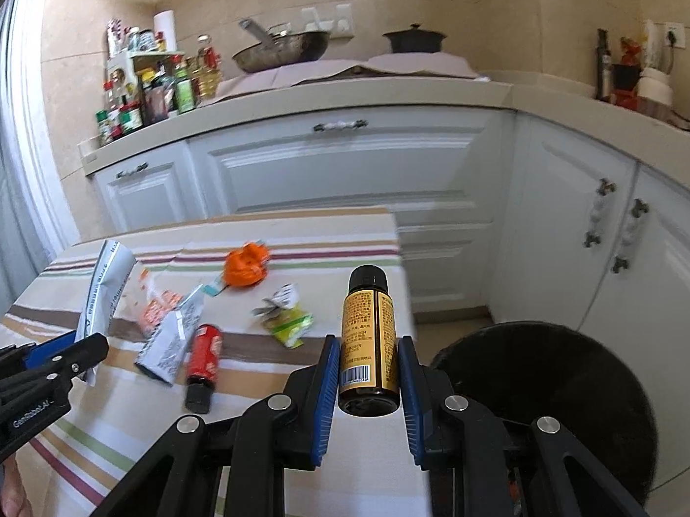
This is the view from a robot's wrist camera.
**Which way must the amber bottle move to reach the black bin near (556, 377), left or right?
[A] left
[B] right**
B

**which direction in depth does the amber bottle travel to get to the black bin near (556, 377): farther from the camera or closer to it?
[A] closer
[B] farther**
B

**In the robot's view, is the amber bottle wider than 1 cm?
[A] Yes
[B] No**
A

